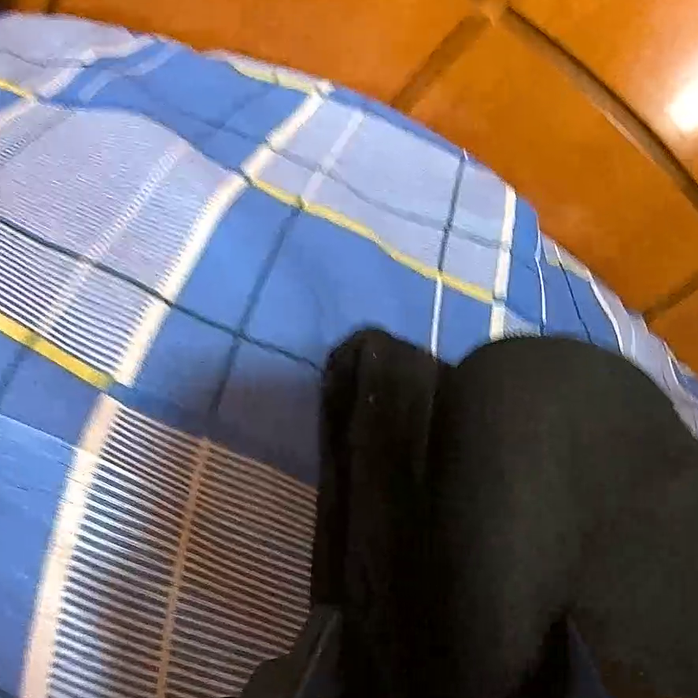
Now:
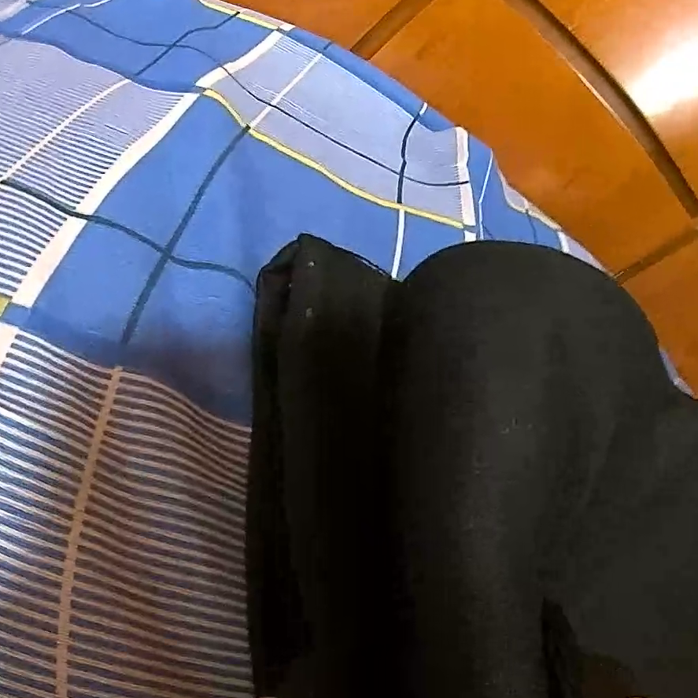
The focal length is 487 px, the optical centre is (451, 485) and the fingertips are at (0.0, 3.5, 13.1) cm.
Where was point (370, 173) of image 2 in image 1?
[414, 239]
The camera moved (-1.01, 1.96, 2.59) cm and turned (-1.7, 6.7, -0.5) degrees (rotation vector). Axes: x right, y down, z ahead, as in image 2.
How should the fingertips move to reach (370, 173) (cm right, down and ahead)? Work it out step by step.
Match in image 1: (414, 239)
Lens distortion: too large to triangulate
Depth by eye ≈ 24.6 cm
Right of the camera ≈ -4.9 cm
Down from the camera ≈ -18.7 cm
Offset = (right, down, depth) − fingertips = (-4.9, -18.7, 24.6) − (0.0, 3.5, 13.1) = (-4.9, -22.2, 11.5) cm
Between the fingers? no
